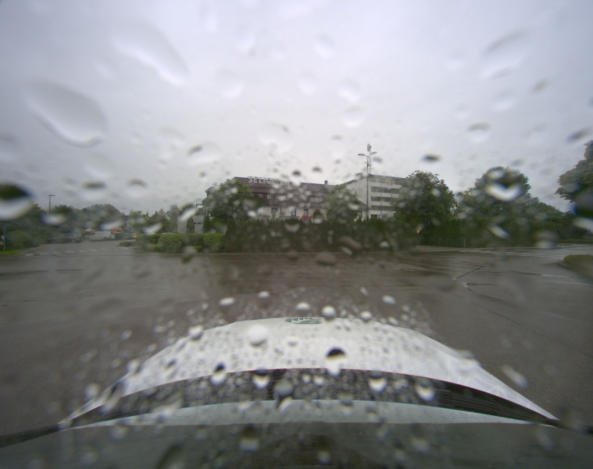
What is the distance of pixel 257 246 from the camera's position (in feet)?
64.5

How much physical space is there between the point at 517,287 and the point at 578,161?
28.5 ft

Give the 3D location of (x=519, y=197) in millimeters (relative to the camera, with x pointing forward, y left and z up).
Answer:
(29507, -29058, 4690)

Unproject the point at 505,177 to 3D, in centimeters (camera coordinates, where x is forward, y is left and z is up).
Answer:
(3098, -2852, 761)

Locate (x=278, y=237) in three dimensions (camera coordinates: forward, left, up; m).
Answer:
(19.69, 2.00, -0.36)

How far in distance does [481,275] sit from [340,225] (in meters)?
12.1

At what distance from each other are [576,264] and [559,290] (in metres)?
5.95

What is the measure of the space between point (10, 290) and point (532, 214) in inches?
1801

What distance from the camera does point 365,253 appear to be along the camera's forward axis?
1990 centimetres

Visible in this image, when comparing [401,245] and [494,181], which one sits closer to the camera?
[401,245]

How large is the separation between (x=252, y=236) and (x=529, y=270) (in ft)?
57.1

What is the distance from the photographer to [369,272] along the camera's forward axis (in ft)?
30.0

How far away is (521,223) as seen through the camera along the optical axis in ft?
80.4

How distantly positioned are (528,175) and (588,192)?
29.8 m

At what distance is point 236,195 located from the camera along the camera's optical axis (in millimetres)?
23314

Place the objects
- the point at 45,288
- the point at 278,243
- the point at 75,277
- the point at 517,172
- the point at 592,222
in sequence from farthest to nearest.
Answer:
1. the point at 517,172
2. the point at 278,243
3. the point at 592,222
4. the point at 75,277
5. the point at 45,288

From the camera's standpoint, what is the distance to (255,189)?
1675 inches

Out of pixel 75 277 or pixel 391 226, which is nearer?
pixel 75 277

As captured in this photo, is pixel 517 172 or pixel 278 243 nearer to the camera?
pixel 278 243

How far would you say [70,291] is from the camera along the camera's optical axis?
6476mm

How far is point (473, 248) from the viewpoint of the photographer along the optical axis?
20.3 metres

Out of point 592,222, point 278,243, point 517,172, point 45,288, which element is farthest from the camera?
point 517,172

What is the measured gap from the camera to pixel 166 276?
331 inches
